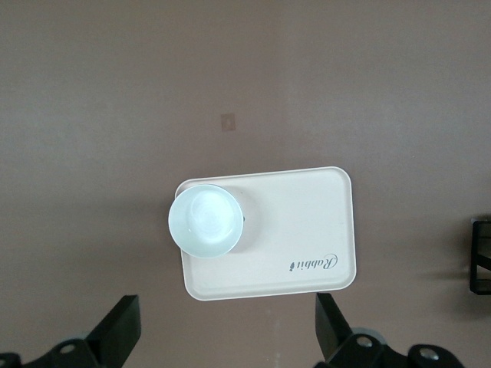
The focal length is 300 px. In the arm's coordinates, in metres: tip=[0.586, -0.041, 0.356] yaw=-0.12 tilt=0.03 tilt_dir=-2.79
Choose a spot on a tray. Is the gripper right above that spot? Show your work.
Tray: pixel (295, 245)
Spot straight below the gripper: (248, 201)
Offset right in the image ~ 0.083 m
Offset up in the image ~ -0.081 m
Image right, in the arm's axes = (cos(yaw), sin(yaw)) = (cos(-0.12), sin(-0.12)) = (0.993, -0.120)
Image up, in the arm's axes = (-sin(yaw), cos(yaw)) = (0.120, 0.993)
Move = offset right * image right + offset up * image up = 0.083 * (0.993, -0.120) + (-0.081) * (0.120, 0.993) = (0.073, -0.090) m
Goal = tip + move = (0.586, -0.041) + (0.073, -0.090) = (0.659, -0.131) m
Length of the move = sqrt(0.073**2 + (-0.090)**2) = 0.116 m
Lined up (within 0.02 m)? 0.116 >= 0.02, so no
